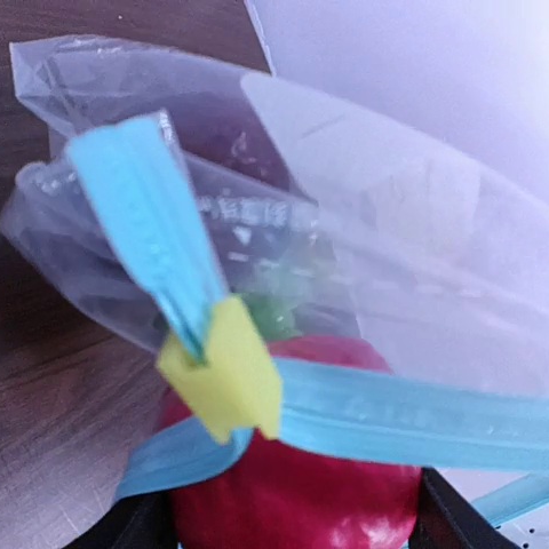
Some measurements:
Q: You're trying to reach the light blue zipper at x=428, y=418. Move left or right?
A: right
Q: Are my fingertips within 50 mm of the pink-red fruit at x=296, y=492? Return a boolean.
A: true
